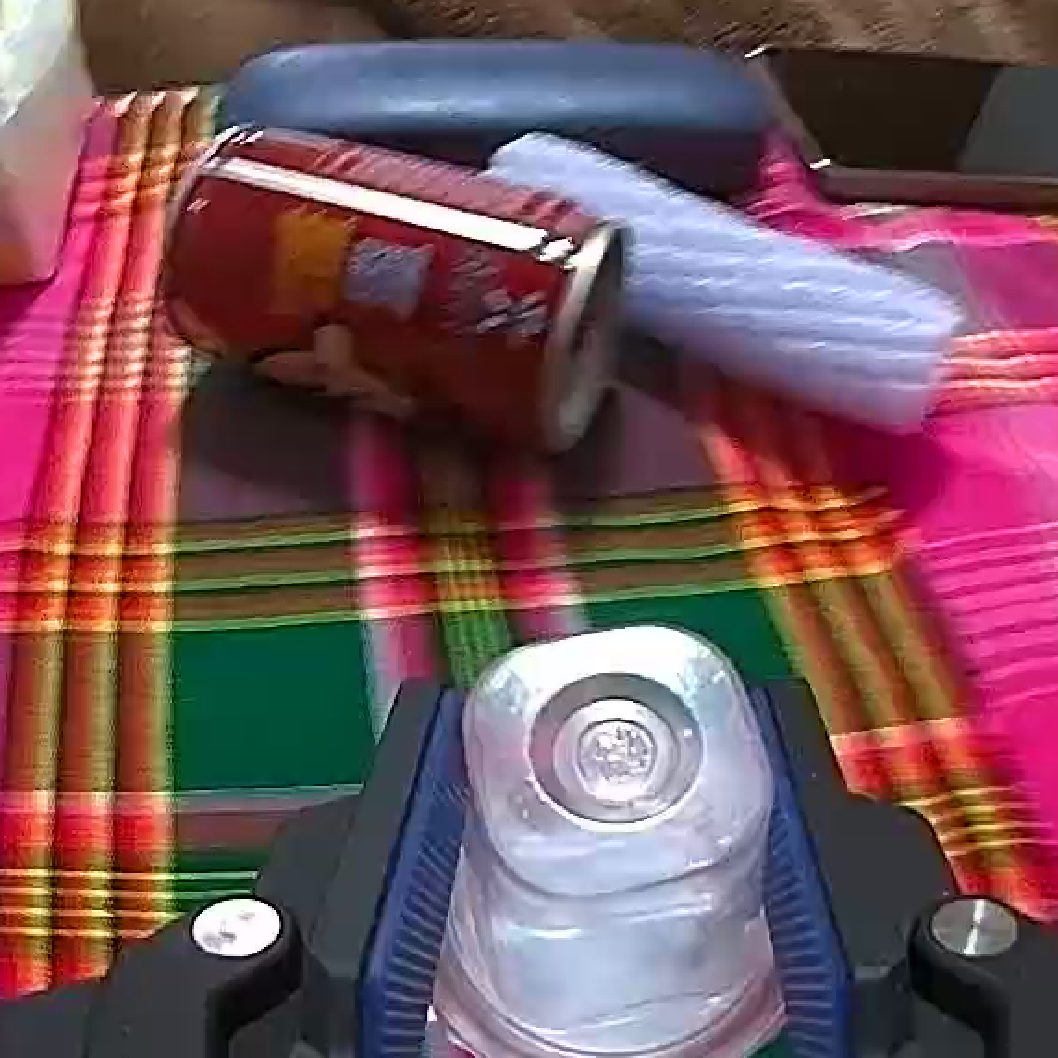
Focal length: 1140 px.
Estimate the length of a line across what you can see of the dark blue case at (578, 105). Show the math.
Physical size ≈ 14.5 cm
Edges: (253, 61), (784, 133)
Size in the image = sqrt((784 - 253)^2 + (133 - 61)^2) = 536 px
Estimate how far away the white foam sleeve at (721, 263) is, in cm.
24.6
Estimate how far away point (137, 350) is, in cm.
23.9
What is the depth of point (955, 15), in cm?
53.5
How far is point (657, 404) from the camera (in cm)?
24.4
